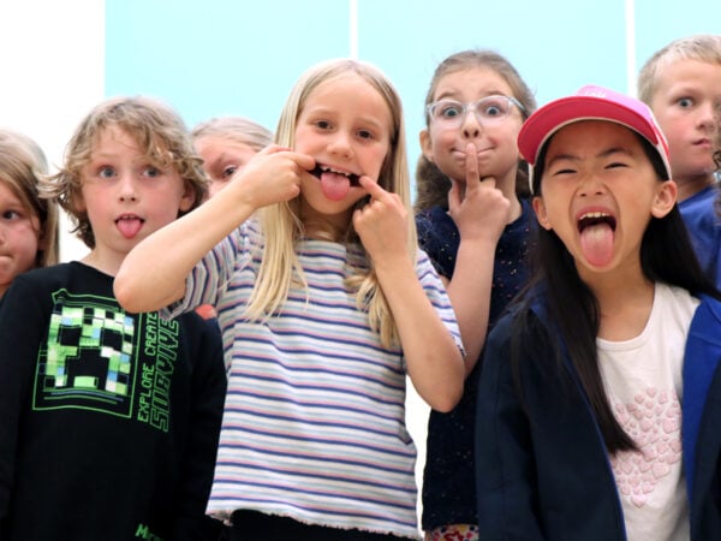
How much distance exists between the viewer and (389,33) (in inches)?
212

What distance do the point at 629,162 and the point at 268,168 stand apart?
2.14ft

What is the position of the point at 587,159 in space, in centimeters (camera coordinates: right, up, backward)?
(41, 20, -194)

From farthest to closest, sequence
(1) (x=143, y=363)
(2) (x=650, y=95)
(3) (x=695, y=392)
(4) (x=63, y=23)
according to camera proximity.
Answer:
1. (4) (x=63, y=23)
2. (2) (x=650, y=95)
3. (1) (x=143, y=363)
4. (3) (x=695, y=392)

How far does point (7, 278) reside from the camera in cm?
248

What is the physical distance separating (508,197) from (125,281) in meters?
0.96

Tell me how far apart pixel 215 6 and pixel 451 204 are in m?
3.42

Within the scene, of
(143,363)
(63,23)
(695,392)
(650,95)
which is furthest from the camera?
(63,23)

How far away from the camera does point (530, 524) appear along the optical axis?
179 centimetres

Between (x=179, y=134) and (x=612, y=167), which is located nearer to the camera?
(x=612, y=167)

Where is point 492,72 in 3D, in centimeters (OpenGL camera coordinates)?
(30, 45, -242)

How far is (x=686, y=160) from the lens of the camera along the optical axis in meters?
2.57

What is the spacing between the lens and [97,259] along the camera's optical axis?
228 cm

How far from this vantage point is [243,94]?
5.36 metres

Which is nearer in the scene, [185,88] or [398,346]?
[398,346]

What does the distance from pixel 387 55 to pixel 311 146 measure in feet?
11.3

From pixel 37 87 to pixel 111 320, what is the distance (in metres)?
3.28

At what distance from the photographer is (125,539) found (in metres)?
2.08

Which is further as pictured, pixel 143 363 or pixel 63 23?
pixel 63 23

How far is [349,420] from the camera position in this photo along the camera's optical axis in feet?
6.19

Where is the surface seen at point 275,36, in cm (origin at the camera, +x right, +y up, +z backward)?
(-43, 119, -539)

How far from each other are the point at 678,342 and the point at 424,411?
234 centimetres

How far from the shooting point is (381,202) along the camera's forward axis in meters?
1.98
